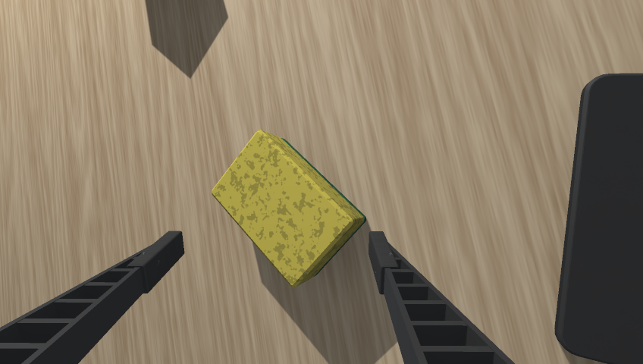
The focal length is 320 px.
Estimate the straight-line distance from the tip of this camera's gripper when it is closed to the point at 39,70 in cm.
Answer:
39.6

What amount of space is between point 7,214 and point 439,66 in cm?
48.7

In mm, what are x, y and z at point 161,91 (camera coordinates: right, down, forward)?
(-149, -85, 297)

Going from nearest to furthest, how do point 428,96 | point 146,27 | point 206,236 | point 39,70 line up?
1. point 428,96
2. point 206,236
3. point 146,27
4. point 39,70

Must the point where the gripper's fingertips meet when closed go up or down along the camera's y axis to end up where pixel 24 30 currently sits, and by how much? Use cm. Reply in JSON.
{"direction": "up", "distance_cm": 21.2}

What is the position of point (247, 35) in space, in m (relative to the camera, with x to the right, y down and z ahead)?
(-0.061, -0.122, 0.265)

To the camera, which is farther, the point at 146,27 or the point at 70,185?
the point at 70,185

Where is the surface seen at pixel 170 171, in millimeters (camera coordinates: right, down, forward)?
(-135, -9, 287)

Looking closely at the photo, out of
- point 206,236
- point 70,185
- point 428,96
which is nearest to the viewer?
point 428,96

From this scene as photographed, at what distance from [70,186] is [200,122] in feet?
0.584

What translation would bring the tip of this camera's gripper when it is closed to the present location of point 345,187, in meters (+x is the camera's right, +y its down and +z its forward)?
(0.040, -0.027, 0.063)

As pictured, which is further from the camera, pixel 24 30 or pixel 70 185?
pixel 24 30

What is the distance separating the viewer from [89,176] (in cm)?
32.6

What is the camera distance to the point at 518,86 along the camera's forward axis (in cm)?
19.1

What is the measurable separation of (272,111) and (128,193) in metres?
0.168

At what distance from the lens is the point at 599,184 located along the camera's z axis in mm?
168

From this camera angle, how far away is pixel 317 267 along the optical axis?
0.208 metres

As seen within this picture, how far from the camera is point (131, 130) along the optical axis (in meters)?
0.307

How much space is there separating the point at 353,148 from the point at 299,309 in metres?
0.123

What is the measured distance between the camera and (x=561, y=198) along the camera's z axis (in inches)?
7.10

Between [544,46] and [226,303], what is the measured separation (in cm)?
28.1

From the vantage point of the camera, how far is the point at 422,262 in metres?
0.205

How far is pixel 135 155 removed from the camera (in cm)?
30.4

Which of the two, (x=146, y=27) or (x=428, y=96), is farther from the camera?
(x=146, y=27)

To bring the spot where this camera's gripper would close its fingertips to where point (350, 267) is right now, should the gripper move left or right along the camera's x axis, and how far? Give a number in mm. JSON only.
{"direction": "right", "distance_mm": 44}

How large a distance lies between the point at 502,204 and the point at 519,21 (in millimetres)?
111

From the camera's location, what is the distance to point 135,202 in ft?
0.986
